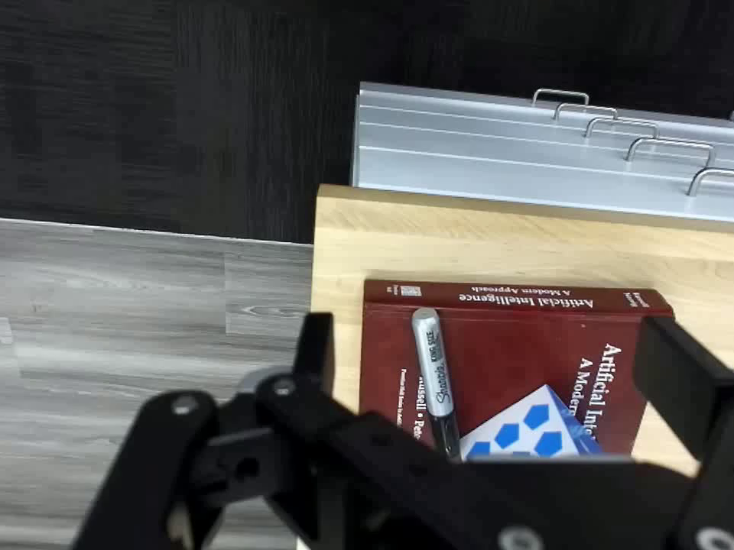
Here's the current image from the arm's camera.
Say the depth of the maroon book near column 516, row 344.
43.6 centimeters

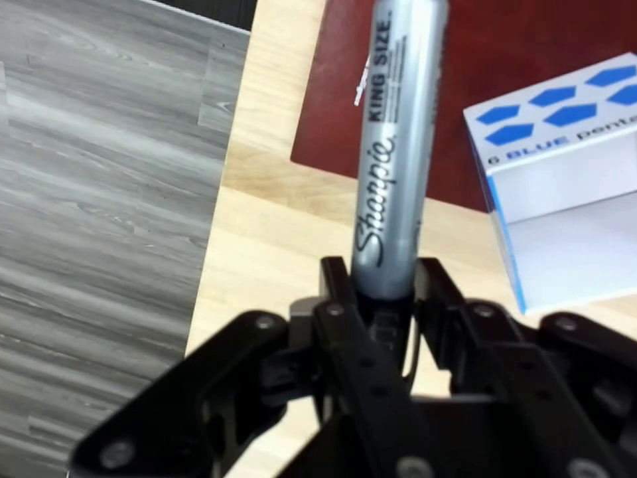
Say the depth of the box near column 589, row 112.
23.3 centimeters

